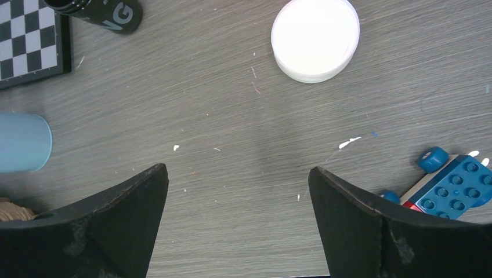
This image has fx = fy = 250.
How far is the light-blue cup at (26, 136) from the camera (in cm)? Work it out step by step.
Physical size ≈ 9.7 cm
Edge pixels: (26, 114), (26, 171)
Apparent size = 171 − 114 = 57 px
Distance from the camera = focal length × physical size ÷ apparent size = 250 × 9.7 ÷ 57 = 42.5 cm
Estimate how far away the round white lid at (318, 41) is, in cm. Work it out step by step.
Physical size ≈ 8.9 cm
Edge pixels: (271, 41), (357, 41)
Apparent size = 357 − 271 = 86 px
Distance from the camera = focal length × physical size ÷ apparent size = 250 × 8.9 ÷ 86 = 25.9 cm
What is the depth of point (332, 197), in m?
0.113
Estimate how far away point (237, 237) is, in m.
0.332
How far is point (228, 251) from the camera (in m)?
0.336
